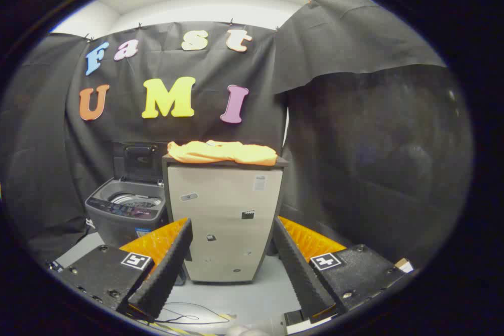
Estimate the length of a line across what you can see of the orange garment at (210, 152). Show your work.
Actual span: about 34.3 cm
Edges: (167, 151), (277, 154)
Span in the image = sqrt((277 - 167)^2 + (154 - 151)^2) = 110 px
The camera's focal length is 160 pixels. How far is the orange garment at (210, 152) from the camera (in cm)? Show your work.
Depth = focal length * actual span / span in the image = 160 * 34.3 / 110 = 49.9 cm
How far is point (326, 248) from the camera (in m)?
0.08
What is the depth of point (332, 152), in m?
0.66
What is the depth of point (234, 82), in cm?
99.0
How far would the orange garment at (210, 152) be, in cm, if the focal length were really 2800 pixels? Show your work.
Depth = focal length * actual span / span in the image = 2800 * 34.3 / 110 = 873.1 cm
